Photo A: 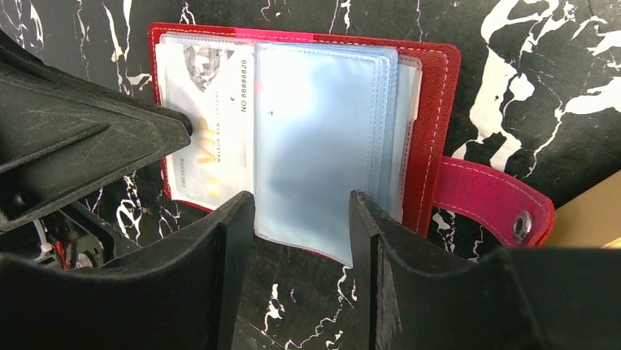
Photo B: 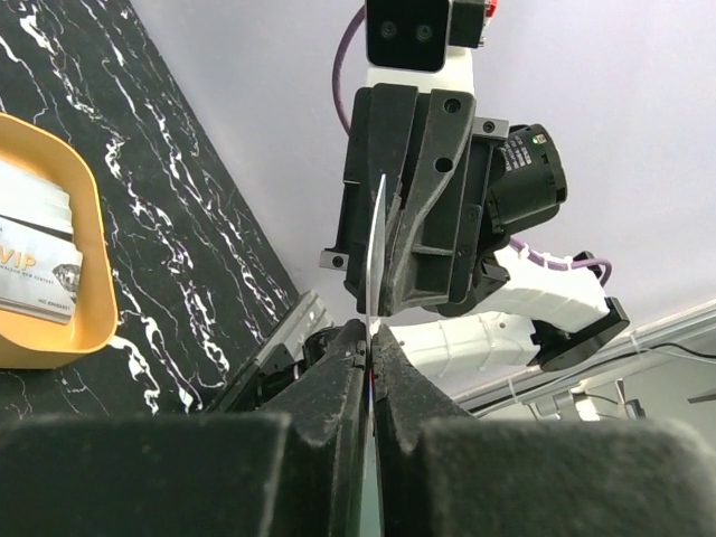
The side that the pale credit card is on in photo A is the left.
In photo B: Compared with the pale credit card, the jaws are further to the right in the image.
